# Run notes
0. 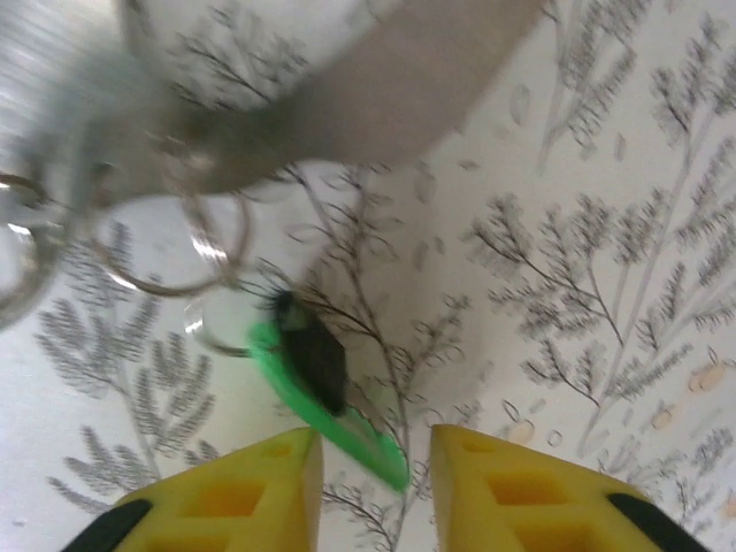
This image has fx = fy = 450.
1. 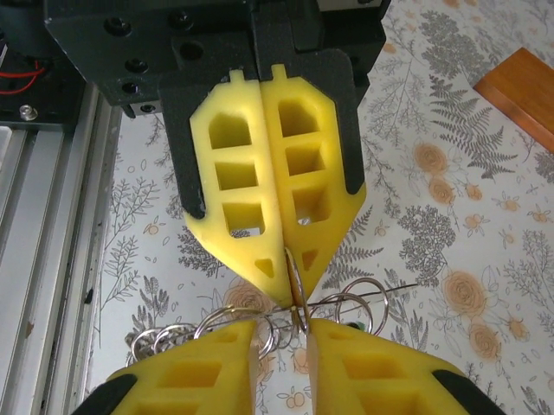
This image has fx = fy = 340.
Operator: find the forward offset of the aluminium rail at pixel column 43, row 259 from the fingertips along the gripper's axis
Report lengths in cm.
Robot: 14.6 cm
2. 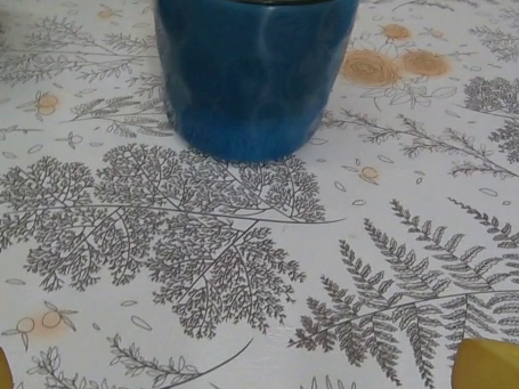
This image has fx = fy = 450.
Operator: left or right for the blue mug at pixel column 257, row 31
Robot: right
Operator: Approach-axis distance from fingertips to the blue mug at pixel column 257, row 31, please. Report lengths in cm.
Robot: 10.1 cm
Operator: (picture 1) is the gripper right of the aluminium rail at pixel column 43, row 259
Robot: yes
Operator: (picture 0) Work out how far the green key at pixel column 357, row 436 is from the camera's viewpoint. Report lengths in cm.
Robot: 9.6 cm
